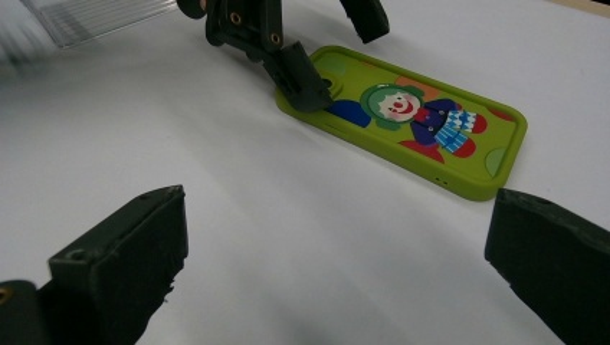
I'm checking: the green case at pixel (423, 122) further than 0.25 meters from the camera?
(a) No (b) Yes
(a)
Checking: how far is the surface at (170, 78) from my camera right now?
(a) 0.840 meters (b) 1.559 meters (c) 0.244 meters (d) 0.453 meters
(c)
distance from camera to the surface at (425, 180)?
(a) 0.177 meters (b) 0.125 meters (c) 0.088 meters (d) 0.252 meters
(a)
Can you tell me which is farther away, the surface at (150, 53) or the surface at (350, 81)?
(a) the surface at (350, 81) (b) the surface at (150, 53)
(b)
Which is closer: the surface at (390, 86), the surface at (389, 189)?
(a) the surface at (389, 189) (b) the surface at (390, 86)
(a)
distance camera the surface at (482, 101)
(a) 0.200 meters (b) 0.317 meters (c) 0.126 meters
(a)
